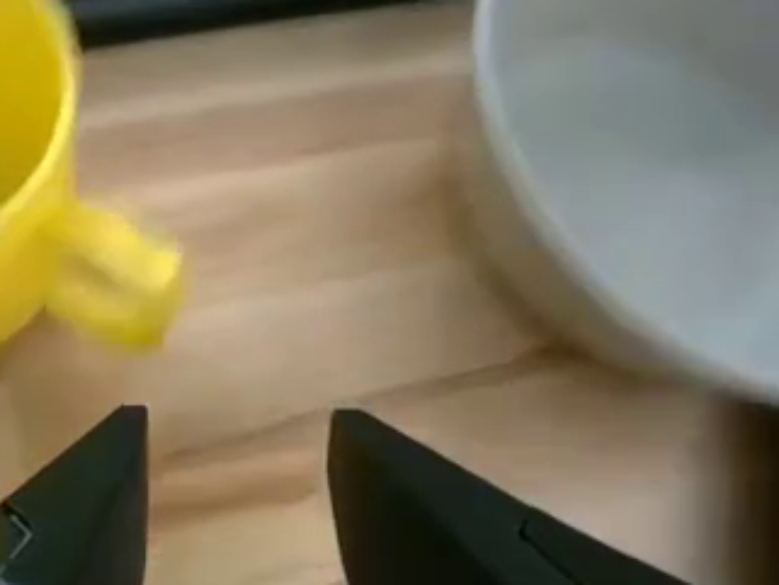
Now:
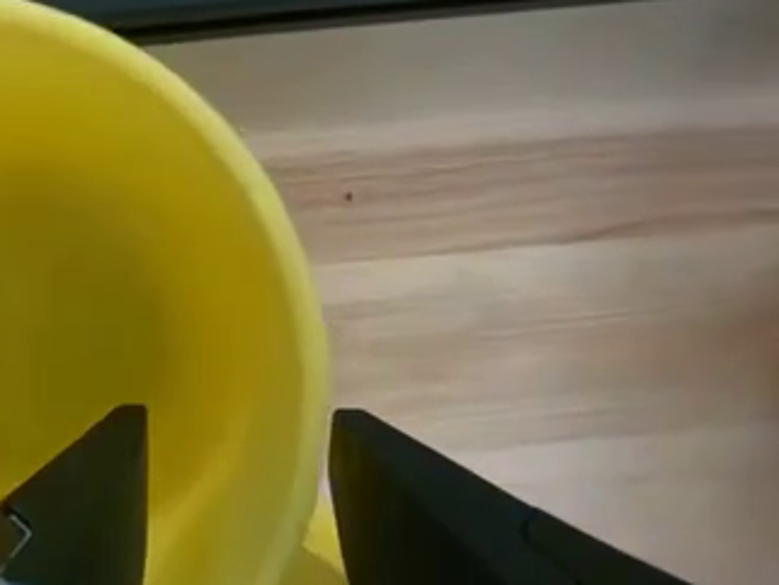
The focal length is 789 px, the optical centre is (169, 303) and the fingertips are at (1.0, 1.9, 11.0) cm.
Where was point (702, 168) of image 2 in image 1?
[365, 109]
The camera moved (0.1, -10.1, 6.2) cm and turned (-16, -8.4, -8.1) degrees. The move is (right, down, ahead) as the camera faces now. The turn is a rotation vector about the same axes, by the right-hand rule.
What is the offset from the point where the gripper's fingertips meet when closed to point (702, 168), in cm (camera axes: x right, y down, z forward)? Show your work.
Same point in image 1: (365, 109)
Lens distortion: small
Without the rotation = (365, 109) rotated by (16, 8.4, 8.1) degrees = (573, -122)
Shift in y = -122 - 168 = -290 px
Pixels from centre = -122 - 303 = -425 px
Depth = (focal length · move down - pixels from centre · move ahead) / shift = (789 · (-10.1) - (-425) · 6.2) / (-290) = (-7968.9 - (-2635)) / (-290) = -5333.9 / (-290) = 18.4 cm
Right of the camera ≈ 12.6 cm
Down from the camera ≈ -3.2 cm
From the fingertips = (right, down, depth) - fingertips = (12.6, -3.2, 18.4) - (1.0, 1.9, 11.0) = (11.6, -5.1, 7.4) cm
Between the fingers? no
